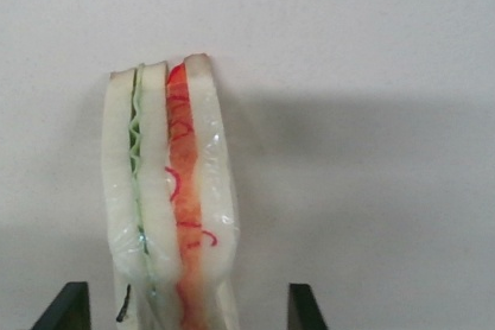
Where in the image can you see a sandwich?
(x=169, y=217)
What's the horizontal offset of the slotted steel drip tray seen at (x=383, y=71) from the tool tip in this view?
I don't see the slotted steel drip tray anywhere in the frame.
